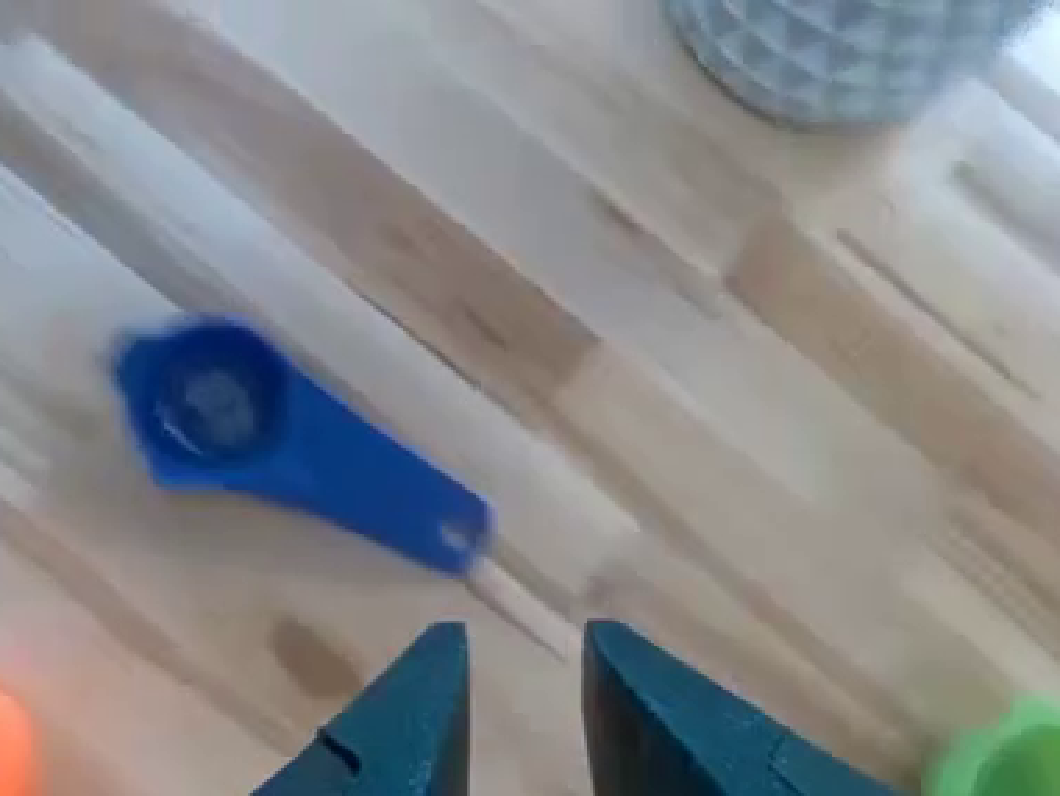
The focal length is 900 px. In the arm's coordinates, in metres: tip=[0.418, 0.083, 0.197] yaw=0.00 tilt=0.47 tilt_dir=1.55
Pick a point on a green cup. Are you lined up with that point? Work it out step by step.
Green cup: at (1028, 780)
Going straight down, the gripper lands at: (474, 621)
Error right in the image ≈ 0.194 m
Error up in the image ≈ -0.055 m
Image right, in the arm's axes = (cos(yaw), sin(yaw)) = (cos(0.00), sin(0.00)) = (1.000, 0.000)
Image up, in the arm's axes = (-sin(yaw), cos(yaw)) = (0.000, 1.000)
Move = error right * image right + error up * image up = 0.194 * (1.000, 0.000) + (-0.055) * (0.000, 1.000) = (0.194, -0.055) m
Goal = tip + move = (0.418, 0.083) + (0.194, -0.055) = (0.612, 0.028) m
Distance to move = sqrt(0.194^2 + (-0.055)^2) = 0.202 m
Lined up (within 0.02 m)? 0.202 >= 0.02, so no
